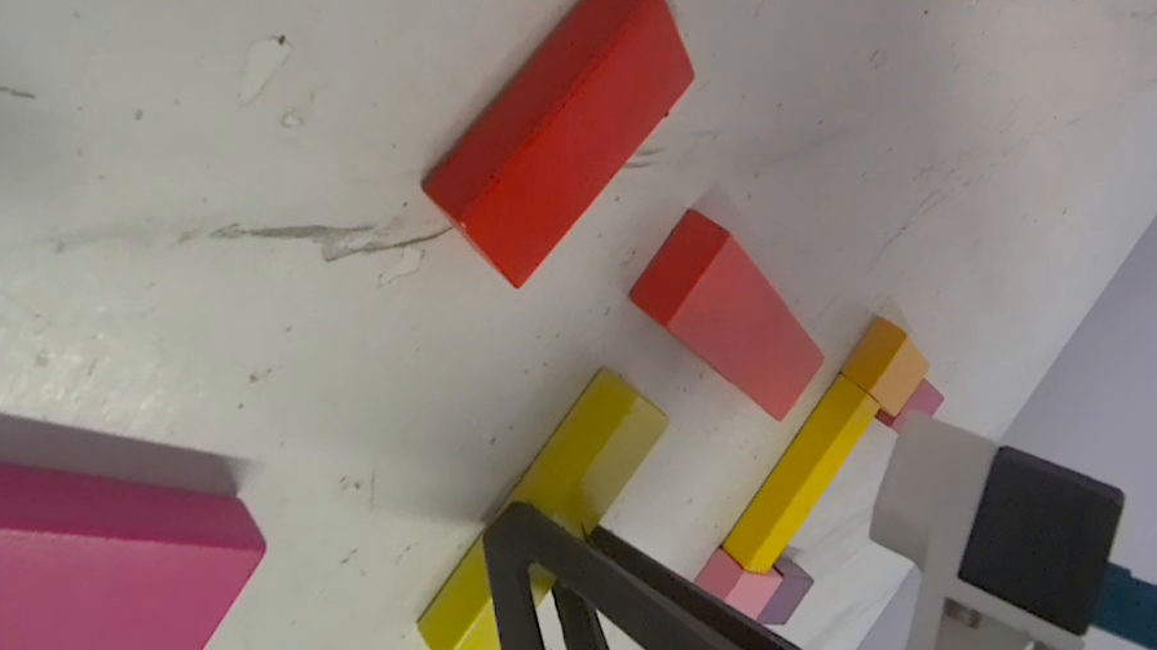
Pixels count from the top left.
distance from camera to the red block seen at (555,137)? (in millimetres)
Approx. 174 millimetres

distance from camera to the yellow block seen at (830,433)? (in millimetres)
Approx. 382 millimetres

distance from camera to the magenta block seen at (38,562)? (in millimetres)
Approx. 140 millimetres

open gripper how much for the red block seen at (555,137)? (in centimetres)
Approx. 3.0 centimetres

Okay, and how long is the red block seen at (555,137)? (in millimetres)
Approx. 60 millimetres

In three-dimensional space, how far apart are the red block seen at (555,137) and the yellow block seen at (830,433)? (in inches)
Approx. 10.5 inches

